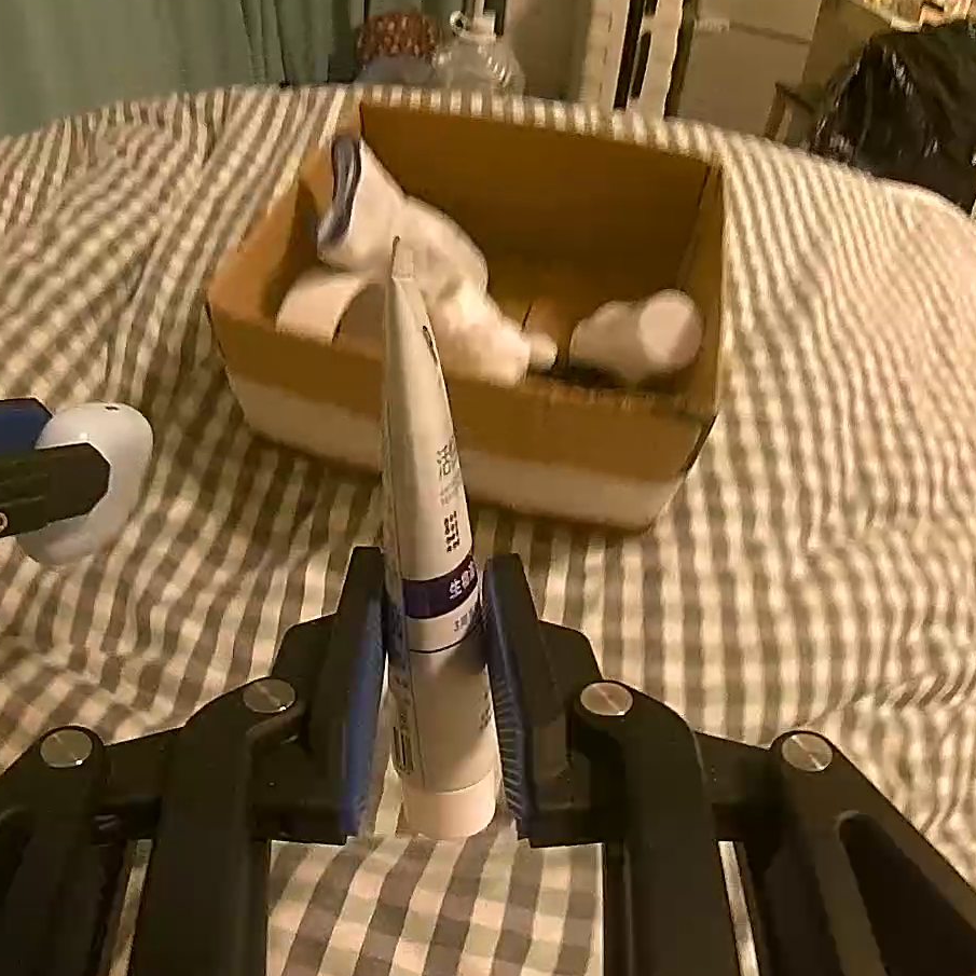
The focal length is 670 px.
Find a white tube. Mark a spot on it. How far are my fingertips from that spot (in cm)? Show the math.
Where the fingertips would meet: at (441, 581), depth ≈ 12.9 cm
White tube: at (431, 538), depth ≈ 9.9 cm
Ahead = object depth - fingertip depth = 9.9 - 12.9 = -3.0 cm
Right of the fingertips ≈ -0.2 cm
Down from the fingertips ≈ -1.5 cm
Straight-line distance = √(ahead² + right² + down²) = √((-3.0)² + (-0.2)² + (-1.5)²) = 3.4 cm
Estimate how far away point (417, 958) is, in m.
0.136
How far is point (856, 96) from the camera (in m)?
1.102
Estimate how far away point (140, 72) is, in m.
1.366
